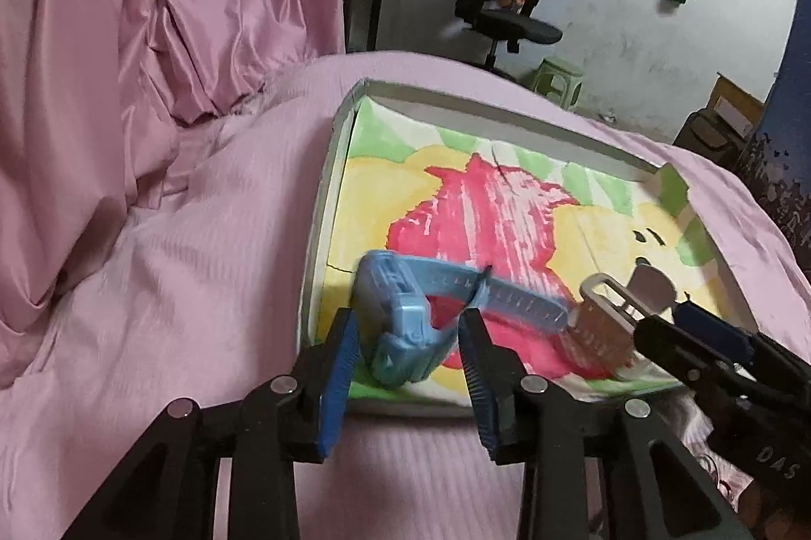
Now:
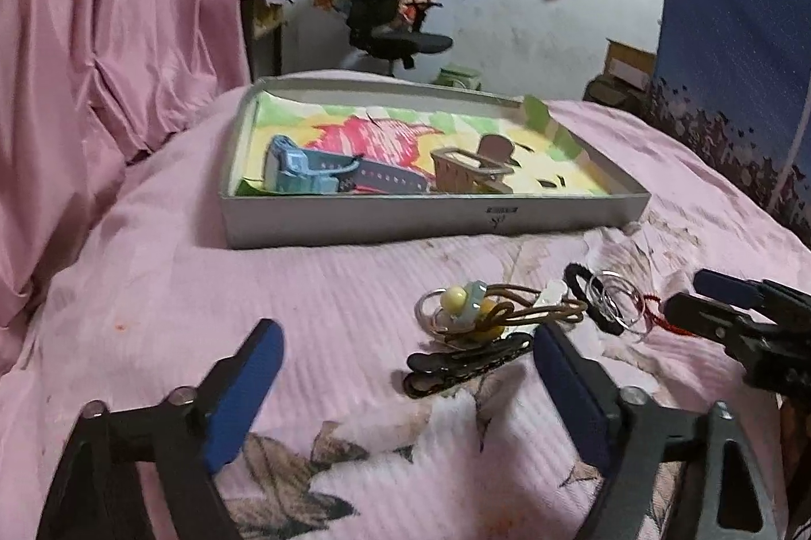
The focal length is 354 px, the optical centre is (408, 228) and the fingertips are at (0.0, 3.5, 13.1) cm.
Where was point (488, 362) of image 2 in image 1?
out of view
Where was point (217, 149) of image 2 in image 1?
[291, 195]
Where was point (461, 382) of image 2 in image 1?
out of view
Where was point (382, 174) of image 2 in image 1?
[515, 299]
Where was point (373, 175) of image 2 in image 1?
[504, 300]
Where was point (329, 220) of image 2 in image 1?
[450, 418]
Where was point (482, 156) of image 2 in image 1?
[635, 299]
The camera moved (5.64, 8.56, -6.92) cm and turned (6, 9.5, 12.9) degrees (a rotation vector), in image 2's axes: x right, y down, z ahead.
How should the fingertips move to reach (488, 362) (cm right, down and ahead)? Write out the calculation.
Match in image 1: out of view, so can't triangulate
Depth by eye ≈ 12.2 cm
Right of the camera ≈ 2.9 cm
Down from the camera ≈ 4.9 cm
Offset = (right, down, depth) − fingertips = (2.9, 4.9, 12.2) − (0.0, 3.5, 13.1) = (2.9, 1.4, -0.9) cm
Between the fingers? maybe
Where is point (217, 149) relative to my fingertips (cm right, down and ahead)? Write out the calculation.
Match in image 1: (291, 195)
Lens distortion: too large to triangulate
Depth by eye ≈ 27.7 cm
Right of the camera ≈ -17.1 cm
Down from the camera ≈ -7.1 cm
Offset = (right, down, depth) − fingertips = (-17.1, -7.1, 27.7) − (0.0, 3.5, 13.1) = (-17.1, -10.6, 14.6) cm
Between the fingers? no
